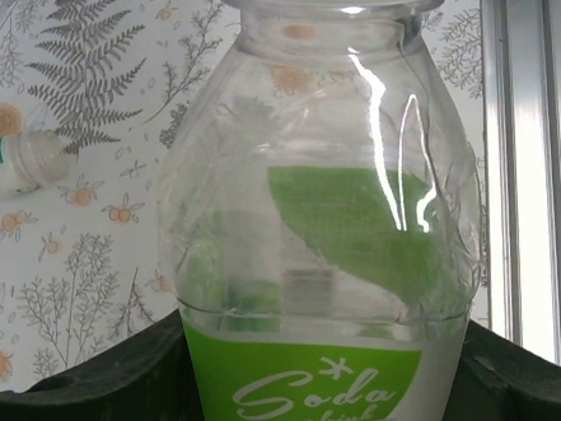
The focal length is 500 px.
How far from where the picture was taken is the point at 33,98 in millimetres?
411

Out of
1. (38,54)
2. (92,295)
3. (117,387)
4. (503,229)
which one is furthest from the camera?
(38,54)

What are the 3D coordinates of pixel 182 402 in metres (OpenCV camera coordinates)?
(-0.018, 0.036, 0.092)

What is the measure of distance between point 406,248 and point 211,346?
0.036 meters

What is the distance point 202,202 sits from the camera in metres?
0.084

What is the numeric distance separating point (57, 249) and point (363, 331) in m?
0.346

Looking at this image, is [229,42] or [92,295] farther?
[229,42]

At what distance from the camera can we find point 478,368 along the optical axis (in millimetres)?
80

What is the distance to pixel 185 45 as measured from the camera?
396mm

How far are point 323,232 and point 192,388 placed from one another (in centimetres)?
4.5

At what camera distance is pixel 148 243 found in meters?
0.363

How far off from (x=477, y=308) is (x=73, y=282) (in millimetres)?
281

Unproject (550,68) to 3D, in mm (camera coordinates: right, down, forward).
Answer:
(189, -100, 338)

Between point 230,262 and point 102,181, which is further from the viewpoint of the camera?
point 102,181

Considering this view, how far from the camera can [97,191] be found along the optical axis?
0.380m

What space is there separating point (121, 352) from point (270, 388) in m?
0.027

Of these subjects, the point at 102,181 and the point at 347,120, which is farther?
the point at 102,181

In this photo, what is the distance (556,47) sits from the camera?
34.1 centimetres

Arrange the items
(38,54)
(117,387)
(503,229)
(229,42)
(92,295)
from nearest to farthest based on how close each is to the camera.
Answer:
(117,387) → (503,229) → (92,295) → (229,42) → (38,54)

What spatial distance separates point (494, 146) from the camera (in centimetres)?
33.2

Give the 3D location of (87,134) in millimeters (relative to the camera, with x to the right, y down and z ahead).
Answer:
(-147, -58, 394)

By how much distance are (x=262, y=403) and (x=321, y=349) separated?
0.018 m

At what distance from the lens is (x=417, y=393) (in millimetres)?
83
